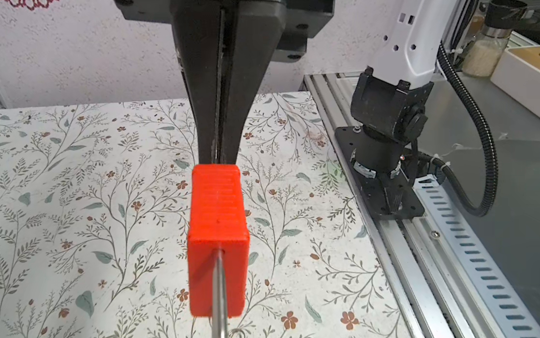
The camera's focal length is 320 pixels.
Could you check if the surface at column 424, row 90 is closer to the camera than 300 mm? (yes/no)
no

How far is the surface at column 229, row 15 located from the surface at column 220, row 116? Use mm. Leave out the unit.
40

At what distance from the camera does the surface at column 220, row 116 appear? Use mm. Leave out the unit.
150

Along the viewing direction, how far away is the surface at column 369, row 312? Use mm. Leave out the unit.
370

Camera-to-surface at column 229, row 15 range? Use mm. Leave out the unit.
139

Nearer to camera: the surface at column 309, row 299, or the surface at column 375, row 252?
surface at column 309, row 299

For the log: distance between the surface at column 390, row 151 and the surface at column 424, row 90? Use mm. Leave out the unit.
89

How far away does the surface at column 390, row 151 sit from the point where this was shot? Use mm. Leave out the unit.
488

